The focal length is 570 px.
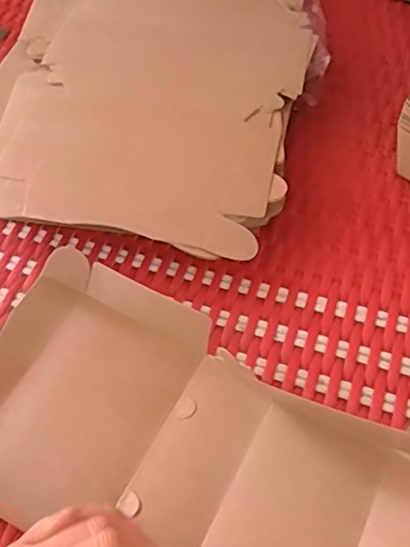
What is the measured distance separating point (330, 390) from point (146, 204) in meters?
0.176

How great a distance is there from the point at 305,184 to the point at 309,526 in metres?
0.252

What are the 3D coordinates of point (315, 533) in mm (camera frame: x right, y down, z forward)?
(57, 133, 286)

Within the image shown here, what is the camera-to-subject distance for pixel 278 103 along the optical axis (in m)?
0.453

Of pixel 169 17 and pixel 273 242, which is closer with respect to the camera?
pixel 273 242

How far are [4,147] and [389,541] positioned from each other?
365 mm

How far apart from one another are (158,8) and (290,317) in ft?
1.129

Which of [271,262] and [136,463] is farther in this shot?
[271,262]

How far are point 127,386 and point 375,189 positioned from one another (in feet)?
0.792

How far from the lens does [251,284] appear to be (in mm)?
392

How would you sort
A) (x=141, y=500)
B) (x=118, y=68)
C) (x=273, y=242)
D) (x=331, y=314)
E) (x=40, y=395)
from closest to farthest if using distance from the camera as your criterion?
(x=141, y=500) < (x=40, y=395) < (x=331, y=314) < (x=273, y=242) < (x=118, y=68)

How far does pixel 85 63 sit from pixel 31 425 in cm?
31.9

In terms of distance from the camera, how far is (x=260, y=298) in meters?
0.386

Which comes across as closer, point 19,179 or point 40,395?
point 40,395

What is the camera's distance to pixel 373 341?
0.362 meters

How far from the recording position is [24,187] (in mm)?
405

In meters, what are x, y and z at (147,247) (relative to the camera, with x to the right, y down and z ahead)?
(-0.042, -0.019, 0.413)

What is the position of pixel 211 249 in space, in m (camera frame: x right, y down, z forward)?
(0.004, -0.016, 0.378)

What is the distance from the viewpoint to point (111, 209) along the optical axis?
39.5 cm

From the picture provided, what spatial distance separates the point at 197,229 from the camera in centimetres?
38.6

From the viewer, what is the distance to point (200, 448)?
1.053ft

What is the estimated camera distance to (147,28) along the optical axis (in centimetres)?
52.8

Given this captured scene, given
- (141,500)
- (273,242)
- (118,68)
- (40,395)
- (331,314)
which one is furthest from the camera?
(118,68)
